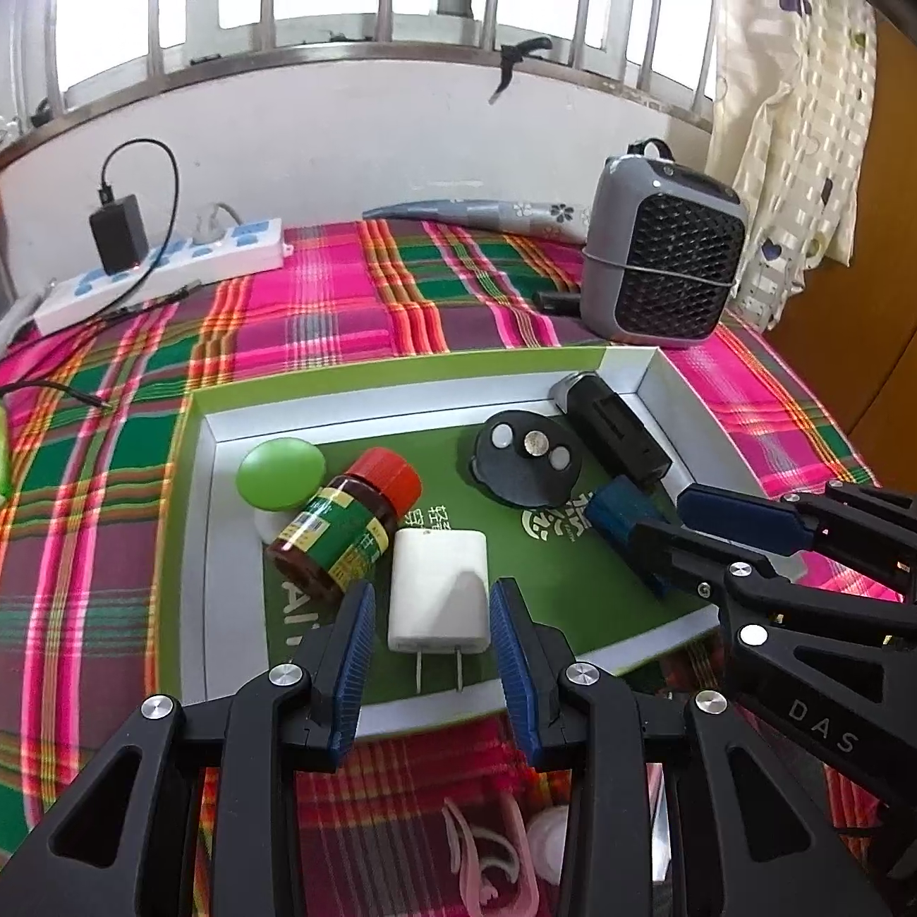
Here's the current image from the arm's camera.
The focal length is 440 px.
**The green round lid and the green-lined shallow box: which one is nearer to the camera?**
The green round lid is nearer the lens.

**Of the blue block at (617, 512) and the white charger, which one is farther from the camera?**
The blue block is further.

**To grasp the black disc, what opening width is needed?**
About 0.046 metres across.

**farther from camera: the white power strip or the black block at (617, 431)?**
The white power strip is more distant.

